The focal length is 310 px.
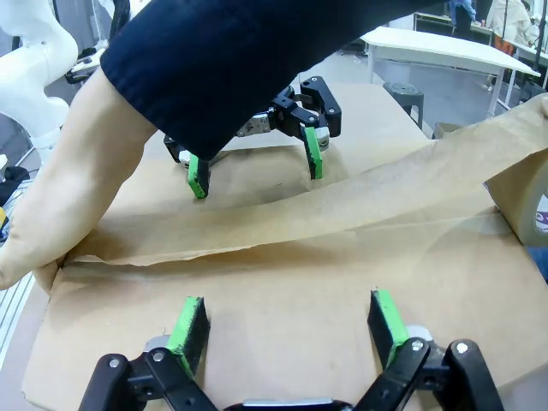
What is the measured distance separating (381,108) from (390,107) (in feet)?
0.078

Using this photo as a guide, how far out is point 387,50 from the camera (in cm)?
126.9

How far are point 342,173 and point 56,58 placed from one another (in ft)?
1.990

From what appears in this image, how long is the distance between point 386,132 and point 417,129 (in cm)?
7.2

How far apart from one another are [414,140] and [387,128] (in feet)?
0.203

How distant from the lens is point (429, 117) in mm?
2442

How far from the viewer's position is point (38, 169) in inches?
88.63

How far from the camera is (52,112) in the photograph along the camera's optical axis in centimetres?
48.1

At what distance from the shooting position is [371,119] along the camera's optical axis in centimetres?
56.0

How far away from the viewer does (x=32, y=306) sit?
27.7 cm

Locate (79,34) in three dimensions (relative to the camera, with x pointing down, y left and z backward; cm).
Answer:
(-241.5, 264.4, -308.5)

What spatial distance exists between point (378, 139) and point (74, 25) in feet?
14.448

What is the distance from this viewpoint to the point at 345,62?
3824 mm

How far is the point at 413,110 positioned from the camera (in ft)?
6.986

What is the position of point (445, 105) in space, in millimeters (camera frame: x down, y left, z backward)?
(-1083, -1727, -2659)

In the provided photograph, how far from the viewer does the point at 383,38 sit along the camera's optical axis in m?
1.331

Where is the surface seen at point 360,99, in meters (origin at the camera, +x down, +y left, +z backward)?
(-0.252, -0.190, -0.638)

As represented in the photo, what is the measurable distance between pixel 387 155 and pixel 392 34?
4.600 feet
